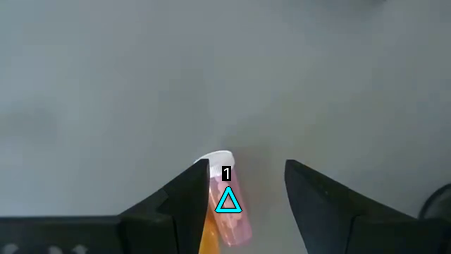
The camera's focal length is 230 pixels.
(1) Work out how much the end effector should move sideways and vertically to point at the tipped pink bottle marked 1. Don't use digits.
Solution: one centimetre to the left; four centimetres down
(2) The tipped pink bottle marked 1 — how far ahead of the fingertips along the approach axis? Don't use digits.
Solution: four centimetres
